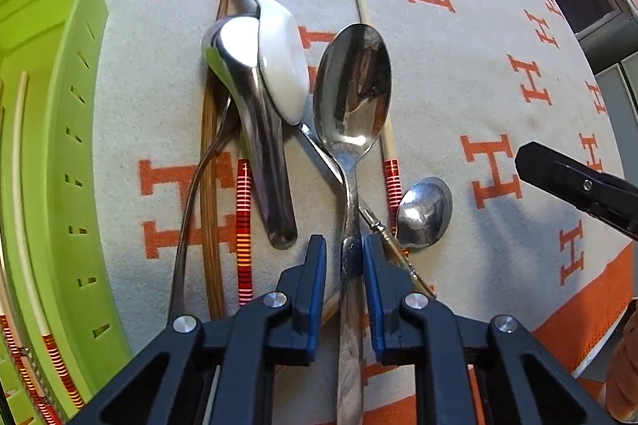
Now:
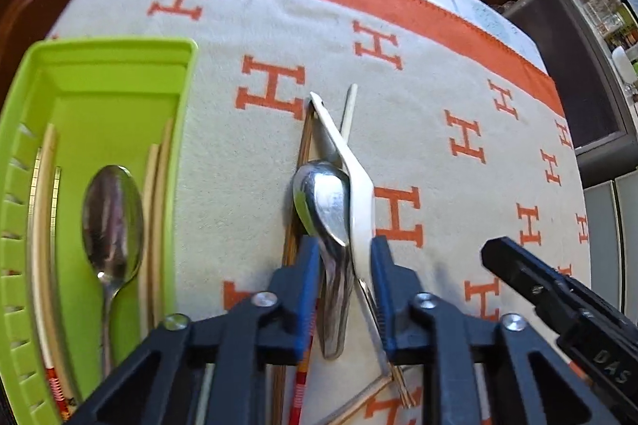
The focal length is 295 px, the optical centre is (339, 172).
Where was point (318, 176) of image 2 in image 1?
[227, 23]
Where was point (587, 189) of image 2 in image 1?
[594, 77]
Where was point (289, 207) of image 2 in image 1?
[205, 65]
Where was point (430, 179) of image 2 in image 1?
[385, 23]
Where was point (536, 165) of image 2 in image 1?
[523, 23]
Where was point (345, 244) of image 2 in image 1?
[256, 74]
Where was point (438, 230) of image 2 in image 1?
[406, 74]
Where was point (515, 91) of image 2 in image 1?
out of view
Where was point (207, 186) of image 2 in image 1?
[123, 70]
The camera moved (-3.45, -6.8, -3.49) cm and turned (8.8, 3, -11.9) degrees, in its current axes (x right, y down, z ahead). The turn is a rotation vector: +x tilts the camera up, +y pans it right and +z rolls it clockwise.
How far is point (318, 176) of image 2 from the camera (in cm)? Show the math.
Same point in image 1: (227, 23)
Lens distortion: too large to triangulate
Estimated depth ~ 16.6 cm
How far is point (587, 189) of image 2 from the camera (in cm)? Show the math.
Same point in image 1: (594, 77)
Lens distortion: too large to triangulate
Estimated depth ~ 56.2 cm
